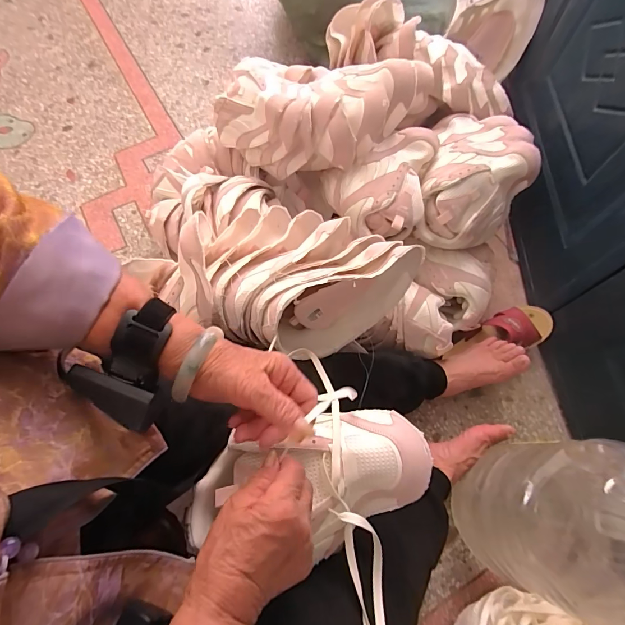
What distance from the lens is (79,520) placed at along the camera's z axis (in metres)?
0.247

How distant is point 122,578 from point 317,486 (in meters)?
0.166

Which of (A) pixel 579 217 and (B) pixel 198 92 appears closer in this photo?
(A) pixel 579 217

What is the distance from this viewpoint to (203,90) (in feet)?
3.489

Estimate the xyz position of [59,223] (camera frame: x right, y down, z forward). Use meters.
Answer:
(-0.181, -0.064, 0.263)

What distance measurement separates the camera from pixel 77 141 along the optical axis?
991 millimetres

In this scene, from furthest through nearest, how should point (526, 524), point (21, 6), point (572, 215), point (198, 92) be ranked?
point (21, 6) → point (198, 92) → point (572, 215) → point (526, 524)

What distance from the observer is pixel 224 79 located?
1090mm

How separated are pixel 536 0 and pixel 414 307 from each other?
26.37 inches

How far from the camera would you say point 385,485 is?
1.183 feet

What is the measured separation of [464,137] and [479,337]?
37.9 cm

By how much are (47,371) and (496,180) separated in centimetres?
66.9

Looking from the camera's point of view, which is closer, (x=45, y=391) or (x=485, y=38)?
(x=45, y=391)

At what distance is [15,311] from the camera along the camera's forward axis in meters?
0.250

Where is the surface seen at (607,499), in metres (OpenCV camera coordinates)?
(0.296, 0.187, 0.371)

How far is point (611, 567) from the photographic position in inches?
13.91

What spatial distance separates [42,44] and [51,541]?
148.7cm

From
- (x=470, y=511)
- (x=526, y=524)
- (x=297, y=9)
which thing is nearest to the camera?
(x=526, y=524)

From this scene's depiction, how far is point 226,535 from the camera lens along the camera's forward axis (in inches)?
9.92

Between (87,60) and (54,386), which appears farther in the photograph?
(87,60)

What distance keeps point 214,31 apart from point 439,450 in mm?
1338

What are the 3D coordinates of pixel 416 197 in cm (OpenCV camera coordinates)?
(17.7, -19.6, 62.2)

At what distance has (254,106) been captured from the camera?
657 mm
